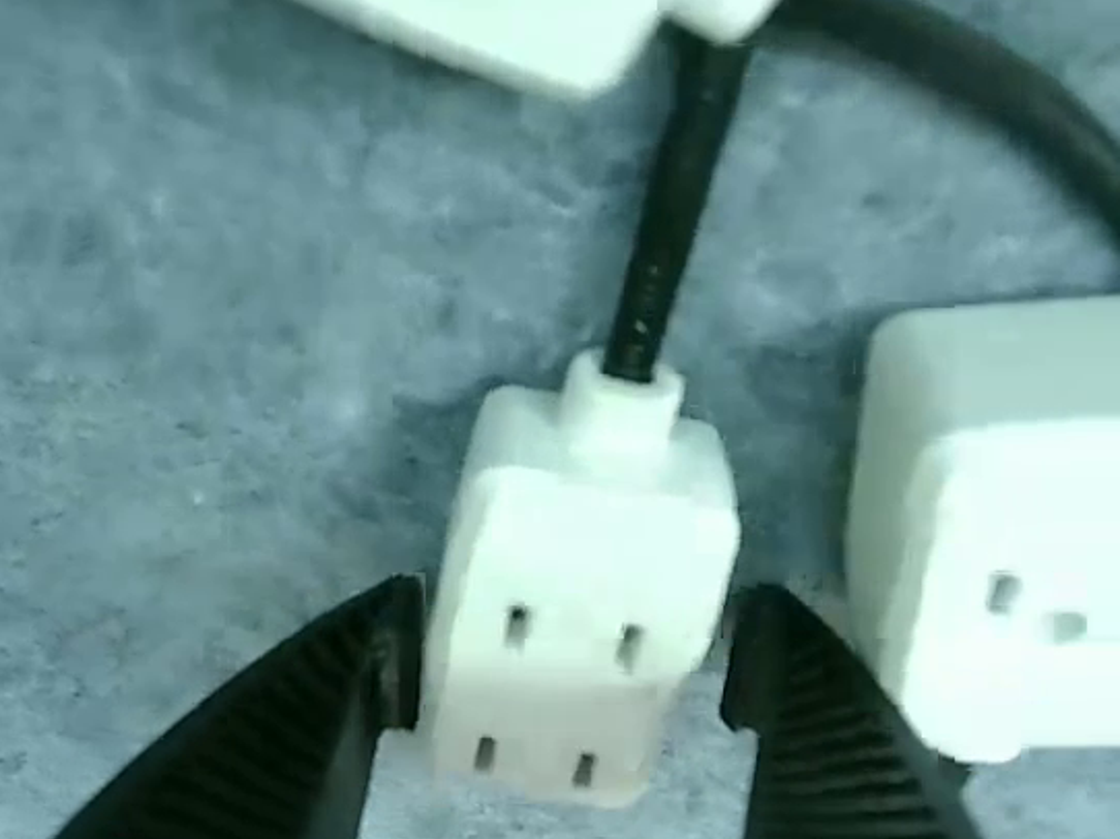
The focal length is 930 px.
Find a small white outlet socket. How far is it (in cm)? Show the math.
Pixel: (579, 546)
Edge pixels: (444, 541), (721, 610)
Span in the image = sqrt((721 - 444)^2 + (610 - 541)^2) = 285 px
Actual span ≈ 3.4 cm
Depth = focal length * actual span / span in the image = 930 * 3.4 / 285 = 11.1 cm
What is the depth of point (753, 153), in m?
0.10
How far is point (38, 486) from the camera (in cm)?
13.2
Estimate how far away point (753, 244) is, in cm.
10.2
